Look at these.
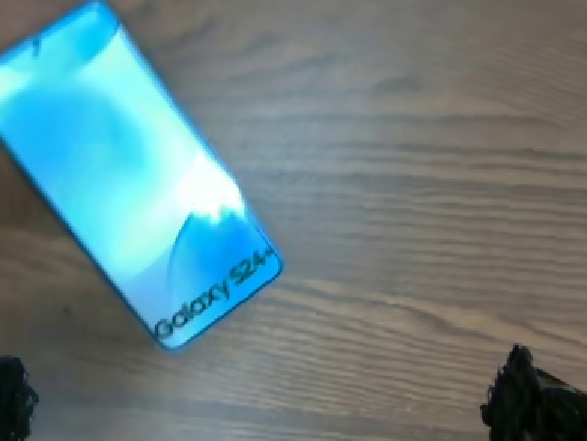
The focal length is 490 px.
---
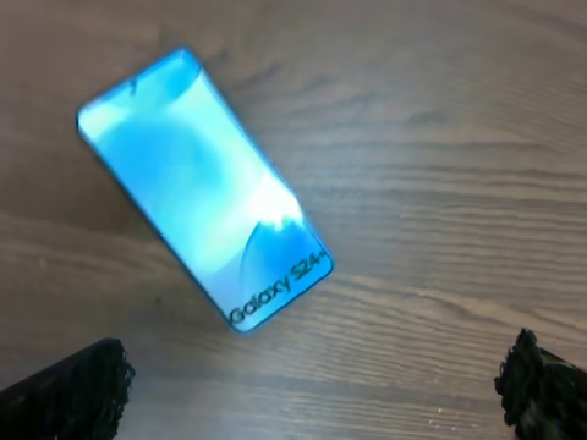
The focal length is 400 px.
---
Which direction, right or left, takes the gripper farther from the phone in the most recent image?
right

